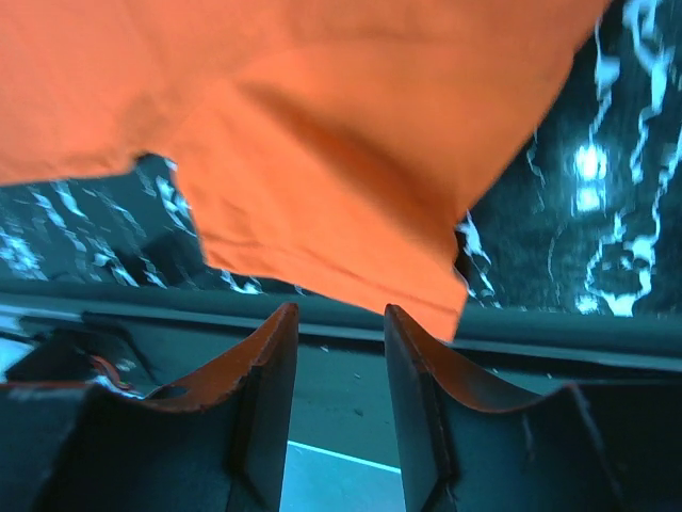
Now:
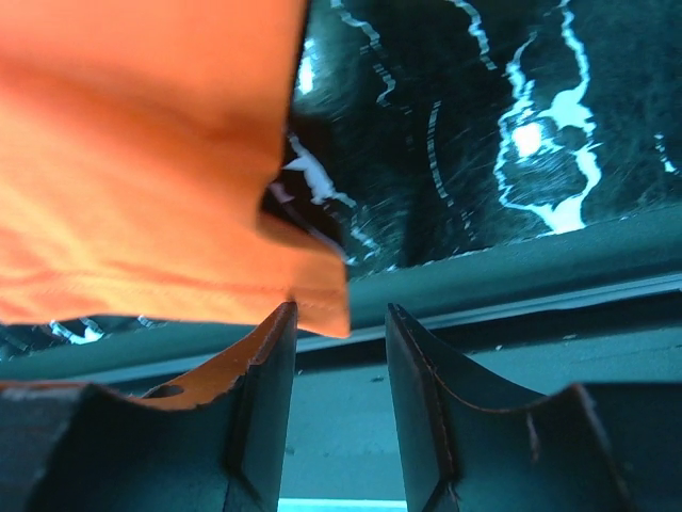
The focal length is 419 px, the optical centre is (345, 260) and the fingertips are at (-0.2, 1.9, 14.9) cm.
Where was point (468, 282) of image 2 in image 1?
[541, 327]
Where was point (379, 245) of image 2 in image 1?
[495, 289]
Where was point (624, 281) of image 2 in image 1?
[648, 355]
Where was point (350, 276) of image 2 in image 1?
[466, 302]
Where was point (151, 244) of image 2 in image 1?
[341, 247]
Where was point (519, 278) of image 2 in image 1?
[577, 334]
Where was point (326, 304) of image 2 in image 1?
[443, 316]
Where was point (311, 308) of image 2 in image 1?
[431, 316]
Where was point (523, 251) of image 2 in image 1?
[588, 318]
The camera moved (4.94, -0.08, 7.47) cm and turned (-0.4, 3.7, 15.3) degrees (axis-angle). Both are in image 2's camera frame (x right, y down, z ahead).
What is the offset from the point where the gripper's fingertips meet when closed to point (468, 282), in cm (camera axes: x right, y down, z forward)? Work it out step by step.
Match in image 1: (541, 327)
Lens distortion: small
Corrected for the turn = (541, 327) rotated by (0.4, -3.7, -15.3) degrees = (519, 273)
Parallax in x = 519 - 468 = 51 px
Pixels from centre = 519 - 345 = 174 px
Depth = (focal length * move right - pixels from centre * move ahead) / parallax = (419 * 4.94 - 174 * 7.47) / 51 = (2069.86 - 1299.78) / 51 = 770.08 / 51 = 15.1 cm
Right of the camera = (x - centre x) * depth / focal length = (468 - 345) * 15.1 / 419 = 4.4 cm
Down from the camera = (y - centre y) * depth / focal length = (282 - 260) * 15.1 / 419 = 0.8 cm
From the fingertips = (right, down, depth) - fingertips = (4.4, 0.8, 15.1) - (-0.2, 1.9, 14.9) = (4.6, -1.1, 0.2) cm
Would the fingertips close on that exact spot? maybe
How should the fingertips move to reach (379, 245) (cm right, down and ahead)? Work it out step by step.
Match in image 1: (495, 289)
Lens distortion: small
Corrected for the turn = (495, 289) rotated by (0.4, -3.7, -15.3) degrees = (467, 249)
Parallax in x = 467 - 379 = 88 px
Pixels from centre = 467 - 345 = 122 px
Depth = (focal length * move right - pixels from centre * move ahead) / parallax = (419 * 4.94 - 122 * 7.47) / 88 = (2069.86 - 911.34) / 88 = 1158.52 / 88 = 13.2 cm
Right of the camera = (x - centre x) * depth / focal length = (379 - 345) * 13.2 / 419 = 1.1 cm
Down from the camera = (y - centre y) * depth / focal length = (245 - 260) * 13.2 / 419 = -0.5 cm
From the fingertips = (right, down, depth) - fingertips = (1.1, -0.5, 13.2) - (-0.2, 1.9, 14.9) = (1.3, -2.4, -1.7) cm
Would the fingertips close on that exact spot? no
